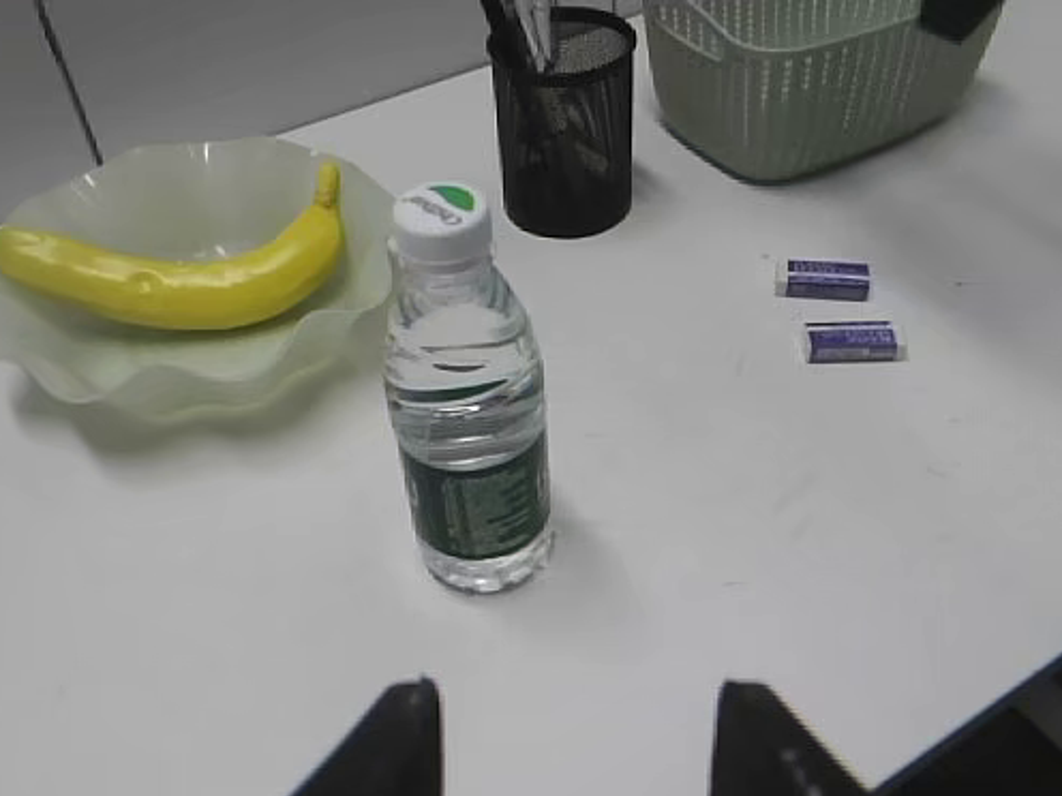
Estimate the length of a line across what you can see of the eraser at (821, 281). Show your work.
Actual size ≈ 4.7 cm
Edge pixels: (778, 281), (870, 281)
Size in the image = 870 - 778 = 92 px
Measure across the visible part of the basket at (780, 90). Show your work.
Actual size ≈ 18.7 cm
Edge pixels: (656, 90), (964, 90)
Size in the image = 964 - 656 = 308 px
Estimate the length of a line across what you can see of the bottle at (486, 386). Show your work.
Actual size ≈ 5.5 cm
Edge pixels: (386, 392), (542, 384)
Size in the image = sqrt((542 - 386)^2 + (392 - 384)^2) = 156 px
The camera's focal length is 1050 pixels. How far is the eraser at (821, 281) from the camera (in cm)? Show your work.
Distance = focal length * actual size / size in the image = 1050 * 4.7 / 92 = 53.6 cm
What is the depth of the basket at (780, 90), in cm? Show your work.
Distance = focal length * actual size / size in the image = 1050 * 18.7 / 308 = 63.8 cm
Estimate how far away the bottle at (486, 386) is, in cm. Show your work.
Distance = focal length * actual size / size in the image = 1050 * 5.5 / 156 = 37.0 cm
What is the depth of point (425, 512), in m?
0.405
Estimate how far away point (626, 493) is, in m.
0.471
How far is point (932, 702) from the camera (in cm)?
39.3
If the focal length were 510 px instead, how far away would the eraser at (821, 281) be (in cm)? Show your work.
Distance = focal length * actual size / size in the image = 510 * 4.7 / 92 = 26.1 cm
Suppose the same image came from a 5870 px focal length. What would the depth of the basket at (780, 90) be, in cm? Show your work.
Distance = focal length * actual size / size in the image = 5870 * 18.7 / 308 = 356.4 cm
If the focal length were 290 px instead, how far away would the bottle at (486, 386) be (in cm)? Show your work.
Distance = focal length * actual size / size in the image = 290 * 5.5 / 156 = 10.2 cm
